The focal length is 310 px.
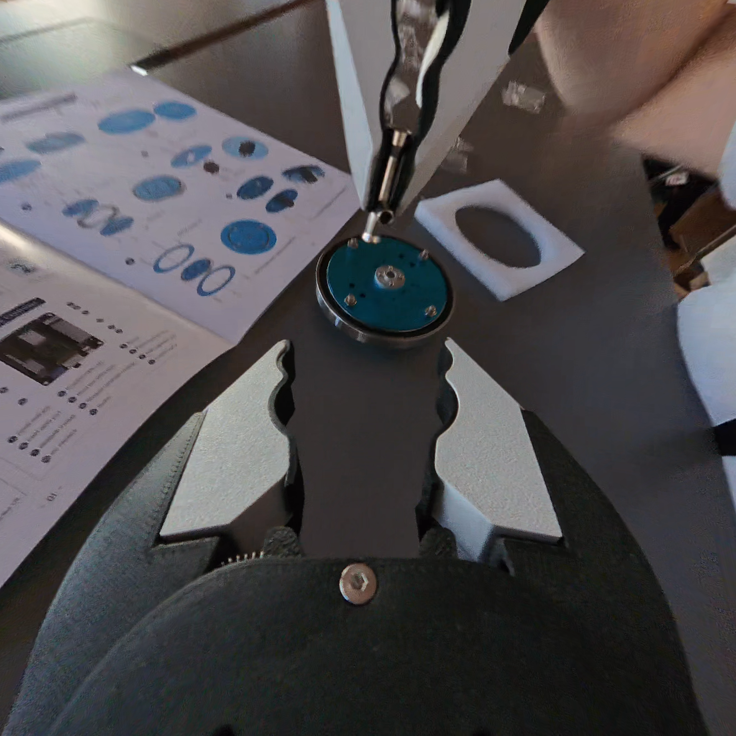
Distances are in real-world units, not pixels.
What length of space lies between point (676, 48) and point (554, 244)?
0.183 meters

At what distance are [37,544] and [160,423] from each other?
0.196 feet

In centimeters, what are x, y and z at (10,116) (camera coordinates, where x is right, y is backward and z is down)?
(-28.3, -24.5, -19.9)

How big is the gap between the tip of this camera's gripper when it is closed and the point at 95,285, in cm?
16.7

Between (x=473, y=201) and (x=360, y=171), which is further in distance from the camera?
(x=473, y=201)

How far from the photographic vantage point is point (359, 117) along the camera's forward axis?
0.114 metres

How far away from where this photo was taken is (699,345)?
24.9cm

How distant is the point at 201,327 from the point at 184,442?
127 mm

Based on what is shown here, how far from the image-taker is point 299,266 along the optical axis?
0.229m

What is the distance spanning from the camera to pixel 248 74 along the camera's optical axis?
35.5 cm

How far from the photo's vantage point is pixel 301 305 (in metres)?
0.213

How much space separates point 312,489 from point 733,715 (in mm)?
224

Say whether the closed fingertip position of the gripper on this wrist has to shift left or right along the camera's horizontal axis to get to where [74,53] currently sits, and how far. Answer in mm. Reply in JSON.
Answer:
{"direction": "left", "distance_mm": 292}

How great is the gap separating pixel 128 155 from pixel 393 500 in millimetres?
330

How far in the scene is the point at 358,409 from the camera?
0.601ft

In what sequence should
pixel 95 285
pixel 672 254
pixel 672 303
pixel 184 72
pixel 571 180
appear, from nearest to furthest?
pixel 95 285 → pixel 672 303 → pixel 184 72 → pixel 571 180 → pixel 672 254

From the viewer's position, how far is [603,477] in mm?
193

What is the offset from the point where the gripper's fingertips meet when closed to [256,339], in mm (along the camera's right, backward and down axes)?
(-69, -40, -3)

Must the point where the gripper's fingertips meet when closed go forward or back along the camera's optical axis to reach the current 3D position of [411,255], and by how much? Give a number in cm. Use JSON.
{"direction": "forward", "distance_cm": 6.8}

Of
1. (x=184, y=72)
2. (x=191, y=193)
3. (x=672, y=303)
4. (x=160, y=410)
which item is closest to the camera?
(x=160, y=410)

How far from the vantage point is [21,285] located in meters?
0.167

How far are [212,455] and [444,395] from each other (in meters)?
0.071

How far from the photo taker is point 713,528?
190 millimetres

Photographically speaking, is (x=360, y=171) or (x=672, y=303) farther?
(x=672, y=303)

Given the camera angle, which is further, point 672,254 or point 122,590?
point 672,254

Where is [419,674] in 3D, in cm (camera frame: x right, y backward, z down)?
(0.7, -4.1, 4.1)

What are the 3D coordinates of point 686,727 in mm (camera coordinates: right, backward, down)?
(41, -40, 46)
